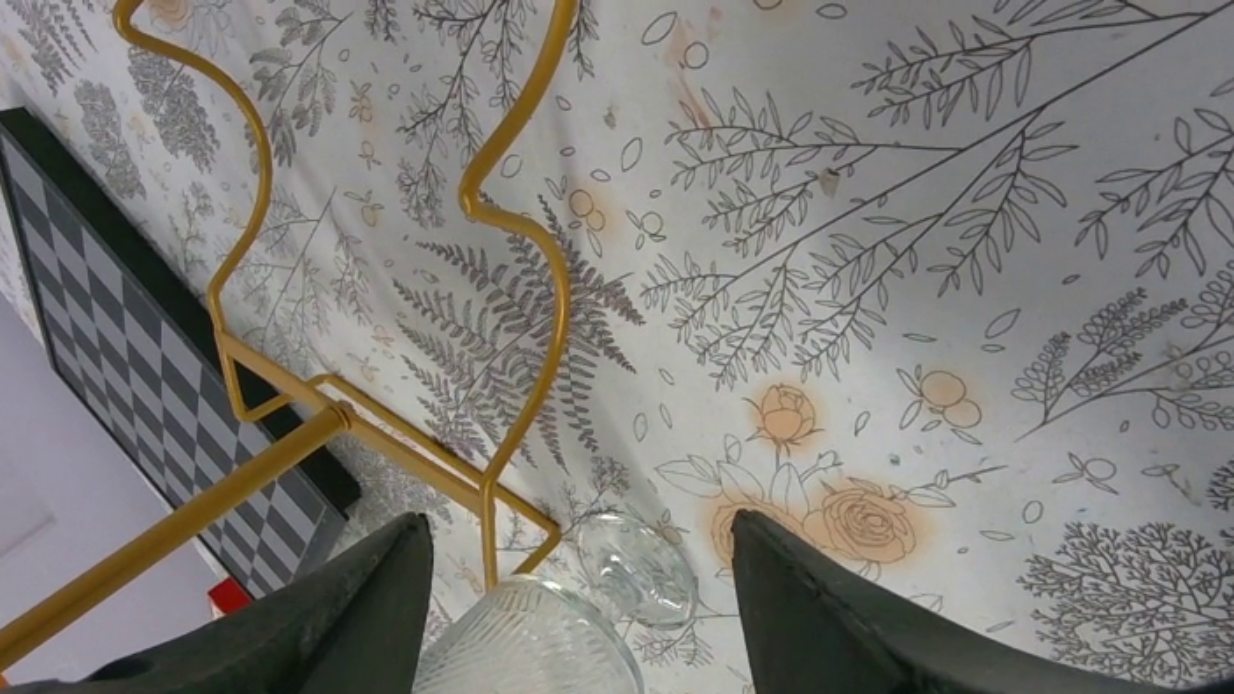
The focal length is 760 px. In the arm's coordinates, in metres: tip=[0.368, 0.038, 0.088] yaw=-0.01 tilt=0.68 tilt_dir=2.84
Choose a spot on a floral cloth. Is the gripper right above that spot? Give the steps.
Floral cloth: at (936, 224)
Spot straight below the gripper: (778, 336)
Error right in the picture ~ 0.031 m
Error up in the picture ~ 0.039 m
Picture right, in the arm's axes = (cos(yaw), sin(yaw)) = (cos(-0.01), sin(-0.01)) = (1.000, -0.010)
Picture up, in the arm's axes = (-sin(yaw), cos(yaw)) = (0.010, 1.000)
Move = error right * picture right + error up * picture up = 0.031 * (1.000, -0.010) + 0.039 * (0.010, 1.000) = (0.031, 0.039) m
New position = tip + move = (0.368, 0.038) + (0.031, 0.039) = (0.399, 0.077) m
Length of the move = sqrt(0.031**2 + 0.039**2) = 0.050 m
Lined up (within 0.02 m)? 0.050 >= 0.02, so no
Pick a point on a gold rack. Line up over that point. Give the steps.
Gold rack: at (64, 610)
Spot straight below the gripper: (778, 336)
Error right in the picture ~ -0.136 m
Error up in the picture ~ -0.067 m
Picture right, in the arm's axes = (cos(yaw), sin(yaw)) = (cos(-0.01), sin(-0.01)) = (1.000, -0.010)
Picture up, in the arm's axes = (-sin(yaw), cos(yaw)) = (0.010, 1.000)
Move = error right * picture right + error up * picture up = -0.136 * (1.000, -0.010) + (-0.067) * (0.010, 1.000) = (-0.137, -0.066) m
New position = tip + move = (0.368, 0.038) + (-0.137, -0.066) = (0.231, -0.028) m
Length of the move = sqrt((-0.137)**2 + (-0.066)**2) = 0.152 m
Lined up already (within 0.02 m)? 0.152 >= 0.02, so no
